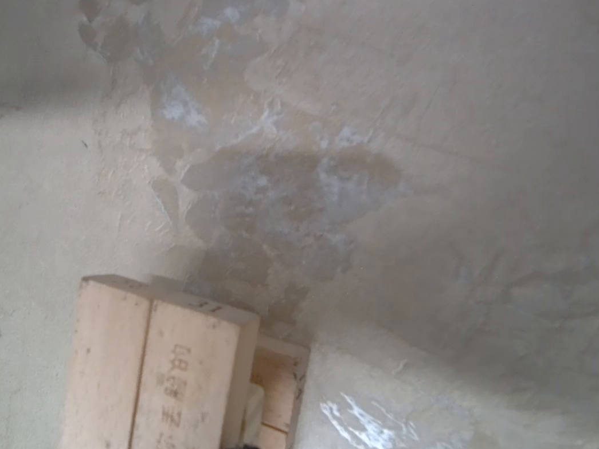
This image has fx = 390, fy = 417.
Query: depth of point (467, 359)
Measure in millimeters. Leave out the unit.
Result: 129
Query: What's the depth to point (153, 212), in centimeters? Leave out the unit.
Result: 15.9
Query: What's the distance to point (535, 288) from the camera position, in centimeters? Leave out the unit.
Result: 12.6
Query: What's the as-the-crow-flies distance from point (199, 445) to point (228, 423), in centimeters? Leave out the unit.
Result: 0.9
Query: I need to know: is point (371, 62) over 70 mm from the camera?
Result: Yes
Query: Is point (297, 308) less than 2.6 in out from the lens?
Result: No
